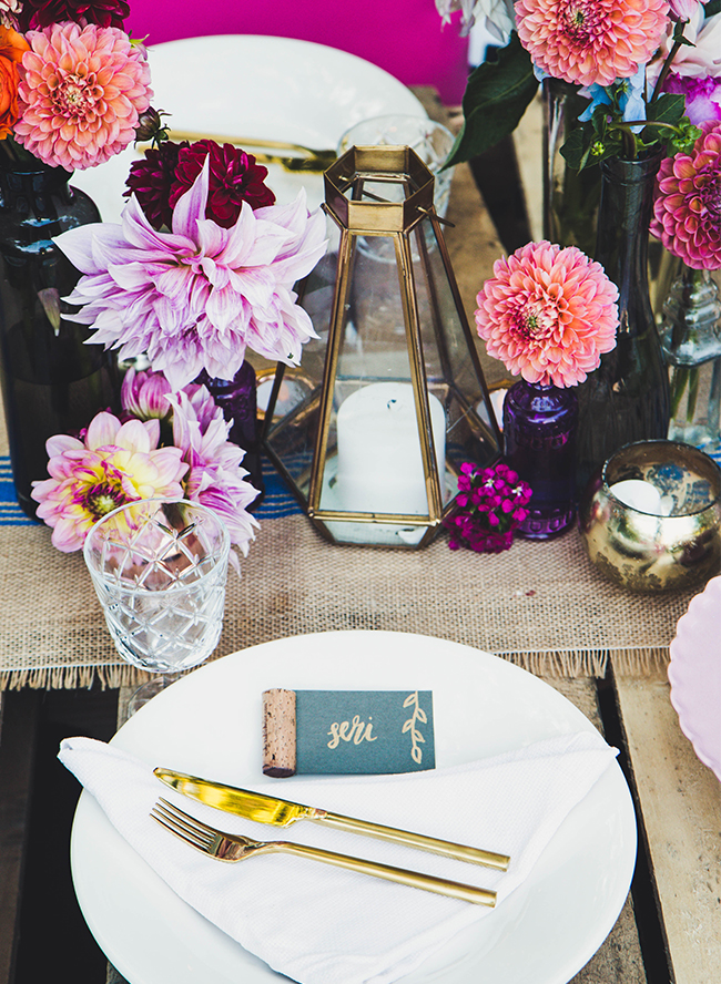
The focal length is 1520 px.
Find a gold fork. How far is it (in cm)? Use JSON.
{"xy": [253, 847], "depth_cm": 75.1}
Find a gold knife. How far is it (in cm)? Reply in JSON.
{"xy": [297, 811], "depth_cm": 76.4}
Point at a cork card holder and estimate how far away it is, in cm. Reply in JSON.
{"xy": [347, 731], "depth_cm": 82.1}
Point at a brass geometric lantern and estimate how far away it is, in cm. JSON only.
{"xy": [381, 366], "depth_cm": 88.9}
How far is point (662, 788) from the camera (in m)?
0.830
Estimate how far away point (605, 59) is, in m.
0.810
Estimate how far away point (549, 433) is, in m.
0.923
